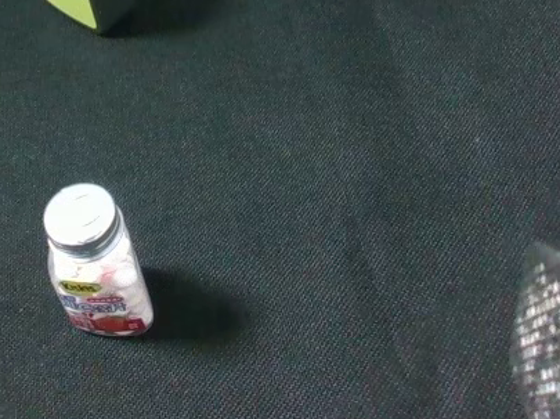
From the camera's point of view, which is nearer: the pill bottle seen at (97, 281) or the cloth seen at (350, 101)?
the pill bottle
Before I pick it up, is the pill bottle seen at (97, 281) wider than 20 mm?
yes
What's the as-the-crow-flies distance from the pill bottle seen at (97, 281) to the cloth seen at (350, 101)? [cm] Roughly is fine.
20 cm
